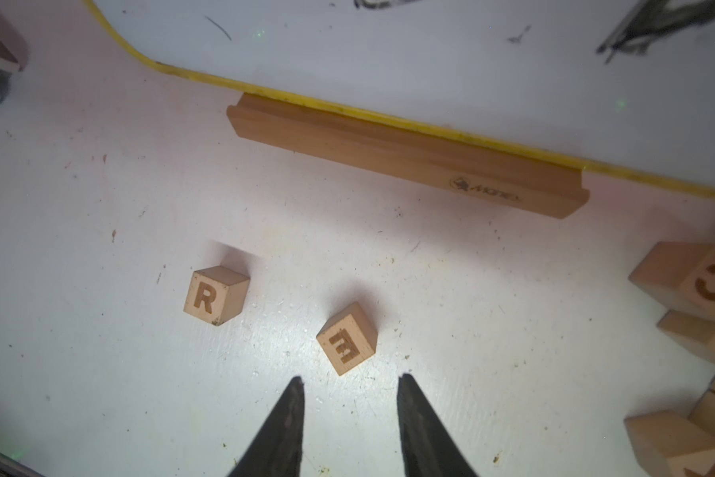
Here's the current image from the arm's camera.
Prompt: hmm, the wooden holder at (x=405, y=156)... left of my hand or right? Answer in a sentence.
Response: Relative to the end effector, the wooden holder at (x=405, y=156) falls on the right.

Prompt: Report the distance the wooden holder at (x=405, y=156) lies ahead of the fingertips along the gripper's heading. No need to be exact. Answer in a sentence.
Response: The approach depth from the fingertips to the wooden holder at (x=405, y=156) is about 0.09 m.

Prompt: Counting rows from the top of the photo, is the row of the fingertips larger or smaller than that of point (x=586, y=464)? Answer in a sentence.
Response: The row number is smaller for the fingertips.

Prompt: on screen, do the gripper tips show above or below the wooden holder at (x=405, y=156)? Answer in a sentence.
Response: In the photo, the gripper tips are below the wooden holder at (x=405, y=156).

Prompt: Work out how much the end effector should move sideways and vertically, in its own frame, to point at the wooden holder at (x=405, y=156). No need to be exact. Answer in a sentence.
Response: To center the wooden holder at (x=405, y=156) on the tool axis, the gripper moves 0.03 m to the right and 0.06 m up.

